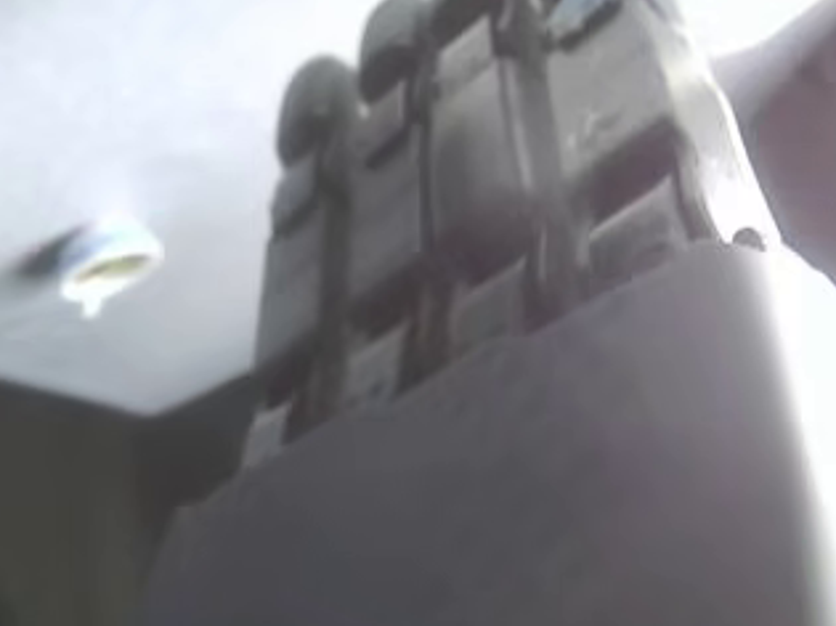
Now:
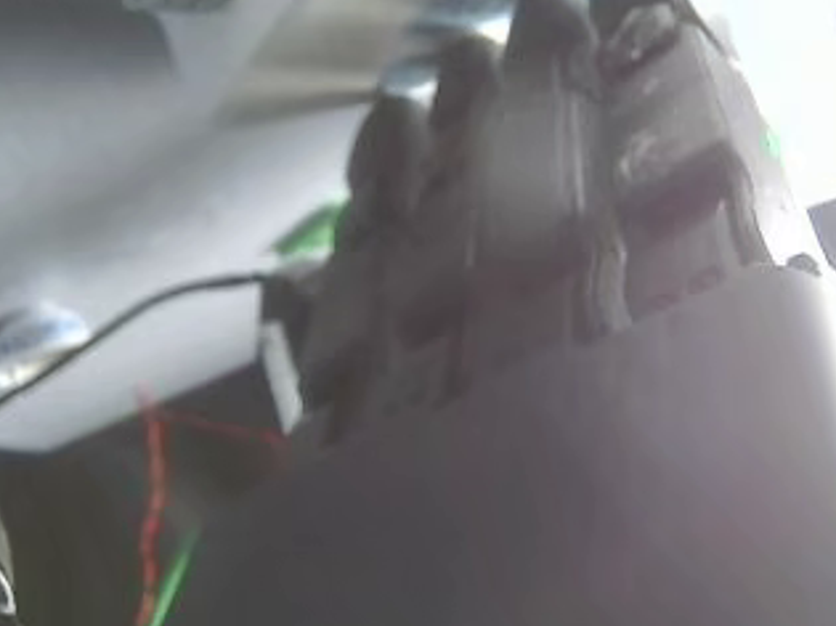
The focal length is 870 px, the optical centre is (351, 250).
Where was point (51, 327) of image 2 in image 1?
[125, 241]
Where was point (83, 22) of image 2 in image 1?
out of view
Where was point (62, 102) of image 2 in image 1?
out of view
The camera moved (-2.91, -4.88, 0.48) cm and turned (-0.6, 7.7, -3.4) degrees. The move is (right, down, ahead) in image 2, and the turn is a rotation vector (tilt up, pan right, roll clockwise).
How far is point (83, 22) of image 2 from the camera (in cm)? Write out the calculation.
Same point in image 1: out of view, so can't triangulate
Estimated depth ≈ 18.6 cm
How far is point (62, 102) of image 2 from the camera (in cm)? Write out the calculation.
Same point in image 1: out of view, so can't triangulate
Estimated depth ≈ 21.4 cm
